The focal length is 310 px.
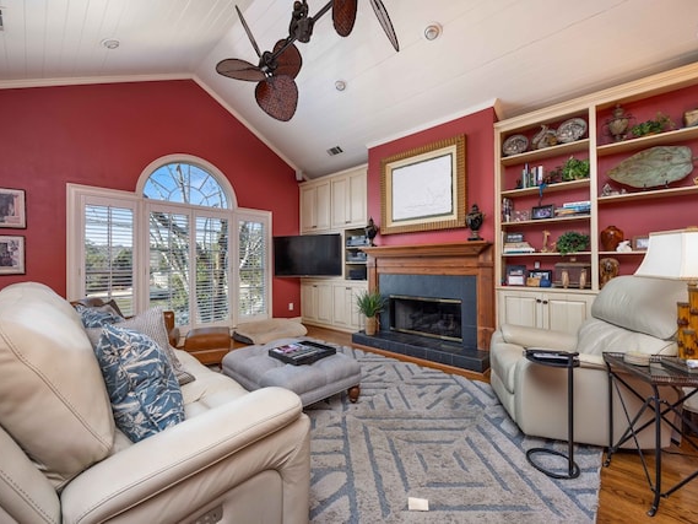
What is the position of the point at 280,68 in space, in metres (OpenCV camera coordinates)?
(-0.52, -1.46, 2.36)

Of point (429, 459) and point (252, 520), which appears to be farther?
point (429, 459)

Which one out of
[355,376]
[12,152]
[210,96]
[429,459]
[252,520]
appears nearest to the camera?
[252,520]

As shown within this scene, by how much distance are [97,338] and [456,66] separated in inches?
147

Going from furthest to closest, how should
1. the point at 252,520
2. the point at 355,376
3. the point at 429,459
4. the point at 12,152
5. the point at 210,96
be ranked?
1. the point at 210,96
2. the point at 12,152
3. the point at 355,376
4. the point at 429,459
5. the point at 252,520

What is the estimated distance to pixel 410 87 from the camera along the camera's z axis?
11.9ft

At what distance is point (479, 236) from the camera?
11.8ft

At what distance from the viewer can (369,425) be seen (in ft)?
7.13

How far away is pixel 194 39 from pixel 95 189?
2.10 m

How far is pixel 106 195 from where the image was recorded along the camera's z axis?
12.5 feet

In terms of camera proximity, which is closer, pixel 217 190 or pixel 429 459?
pixel 429 459

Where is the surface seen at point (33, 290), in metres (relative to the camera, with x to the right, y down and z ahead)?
(-1.44, 0.13, 1.41)

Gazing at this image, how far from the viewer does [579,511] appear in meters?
1.43

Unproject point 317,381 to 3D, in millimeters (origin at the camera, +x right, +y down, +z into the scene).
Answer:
(-224, 834, 2197)

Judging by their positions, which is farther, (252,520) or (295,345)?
(295,345)

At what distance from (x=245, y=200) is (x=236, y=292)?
4.96 ft

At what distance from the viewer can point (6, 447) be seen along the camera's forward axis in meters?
0.71

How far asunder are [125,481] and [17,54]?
398cm

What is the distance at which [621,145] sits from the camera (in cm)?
290

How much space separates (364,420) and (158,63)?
4.62 meters

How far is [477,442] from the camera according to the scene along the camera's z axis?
6.46ft

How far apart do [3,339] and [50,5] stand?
298 cm

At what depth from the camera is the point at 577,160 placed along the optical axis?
10.7 feet
